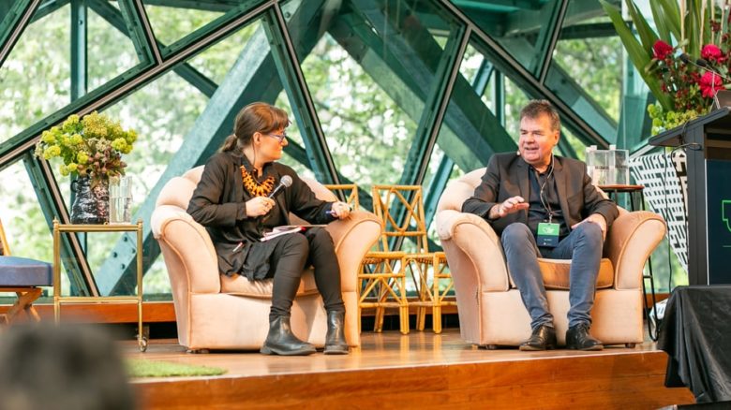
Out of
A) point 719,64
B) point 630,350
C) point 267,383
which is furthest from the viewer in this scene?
point 719,64

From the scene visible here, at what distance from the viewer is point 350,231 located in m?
7.98

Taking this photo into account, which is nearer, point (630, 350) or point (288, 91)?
point (630, 350)

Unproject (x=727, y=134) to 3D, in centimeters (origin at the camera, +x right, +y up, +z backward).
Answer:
(147, 29, -771)

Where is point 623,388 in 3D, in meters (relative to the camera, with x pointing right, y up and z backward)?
(0.97, -0.69, -7.17)

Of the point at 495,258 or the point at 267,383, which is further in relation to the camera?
the point at 495,258

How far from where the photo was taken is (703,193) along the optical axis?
7412mm

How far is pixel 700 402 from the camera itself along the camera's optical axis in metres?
6.33

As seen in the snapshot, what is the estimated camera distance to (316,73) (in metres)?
12.9

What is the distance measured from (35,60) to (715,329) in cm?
576

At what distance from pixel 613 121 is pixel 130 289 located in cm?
510

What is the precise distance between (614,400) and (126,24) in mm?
5307

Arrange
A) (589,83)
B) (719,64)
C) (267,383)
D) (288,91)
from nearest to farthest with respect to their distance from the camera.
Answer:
(267,383)
(719,64)
(288,91)
(589,83)

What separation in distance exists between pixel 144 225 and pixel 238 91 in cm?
117

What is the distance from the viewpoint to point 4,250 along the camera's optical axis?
336 inches

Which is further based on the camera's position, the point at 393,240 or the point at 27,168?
the point at 393,240

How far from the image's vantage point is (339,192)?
1232 centimetres

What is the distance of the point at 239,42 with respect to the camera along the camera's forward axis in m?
12.4

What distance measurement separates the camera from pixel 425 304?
11.4 meters

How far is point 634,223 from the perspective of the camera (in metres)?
8.07

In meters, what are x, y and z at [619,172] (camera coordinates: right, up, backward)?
(1.27, 0.16, -9.52)

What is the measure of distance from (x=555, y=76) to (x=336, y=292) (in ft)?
24.1

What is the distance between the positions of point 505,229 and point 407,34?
5.71 m
